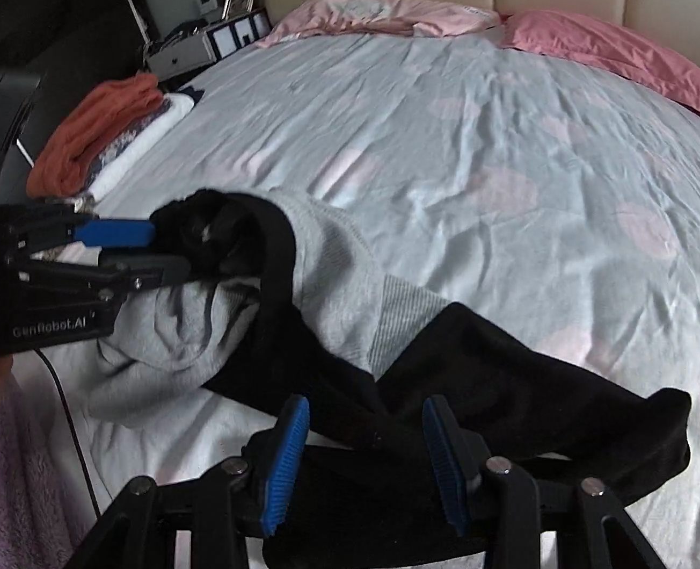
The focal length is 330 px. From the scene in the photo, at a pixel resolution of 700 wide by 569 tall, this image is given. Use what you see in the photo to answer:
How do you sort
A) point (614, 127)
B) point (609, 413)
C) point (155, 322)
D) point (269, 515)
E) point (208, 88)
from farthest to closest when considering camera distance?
point (208, 88) → point (614, 127) → point (155, 322) → point (609, 413) → point (269, 515)

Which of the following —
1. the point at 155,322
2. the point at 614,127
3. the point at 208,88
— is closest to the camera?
the point at 155,322

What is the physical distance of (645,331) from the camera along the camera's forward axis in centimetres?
15.7

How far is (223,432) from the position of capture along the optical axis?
18.1 cm

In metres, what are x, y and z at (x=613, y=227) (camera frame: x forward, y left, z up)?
(0.215, -0.226, 0.056)

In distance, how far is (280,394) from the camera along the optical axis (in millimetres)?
171

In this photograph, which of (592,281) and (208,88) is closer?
(592,281)

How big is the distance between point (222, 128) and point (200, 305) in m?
0.388

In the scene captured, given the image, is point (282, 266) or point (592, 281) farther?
point (592, 281)

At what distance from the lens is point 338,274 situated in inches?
6.82

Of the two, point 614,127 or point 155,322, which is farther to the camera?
point 614,127

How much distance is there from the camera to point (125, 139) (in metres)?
0.447

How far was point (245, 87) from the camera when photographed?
0.576 metres

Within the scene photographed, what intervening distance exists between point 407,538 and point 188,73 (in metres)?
1.583

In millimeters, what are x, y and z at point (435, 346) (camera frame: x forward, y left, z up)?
(166, -45, -32)

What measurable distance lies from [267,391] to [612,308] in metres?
0.234

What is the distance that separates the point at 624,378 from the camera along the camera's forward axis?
0.145 m

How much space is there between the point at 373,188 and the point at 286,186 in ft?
0.289

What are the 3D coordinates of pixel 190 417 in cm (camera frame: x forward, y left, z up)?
(19.1, 10.9, -8.7)

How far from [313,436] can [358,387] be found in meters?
0.050

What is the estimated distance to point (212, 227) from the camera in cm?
17.4

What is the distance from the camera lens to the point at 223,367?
0.649 feet

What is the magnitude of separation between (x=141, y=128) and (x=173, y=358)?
0.534 metres
